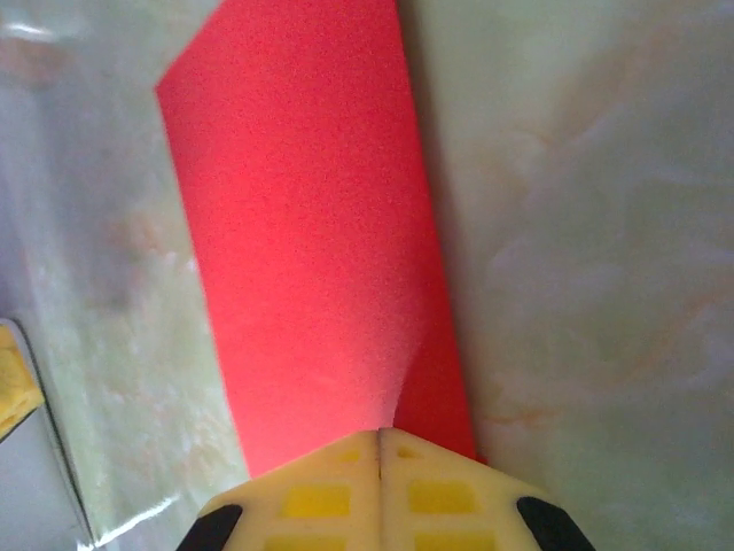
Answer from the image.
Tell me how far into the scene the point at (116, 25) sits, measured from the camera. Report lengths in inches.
5.7 in

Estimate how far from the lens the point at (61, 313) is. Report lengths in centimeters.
29.5 cm

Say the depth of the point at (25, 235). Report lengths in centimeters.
31.1 cm

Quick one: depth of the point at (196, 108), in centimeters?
12.3 cm

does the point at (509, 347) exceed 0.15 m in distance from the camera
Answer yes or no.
no

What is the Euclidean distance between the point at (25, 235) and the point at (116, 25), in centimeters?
23.6 cm

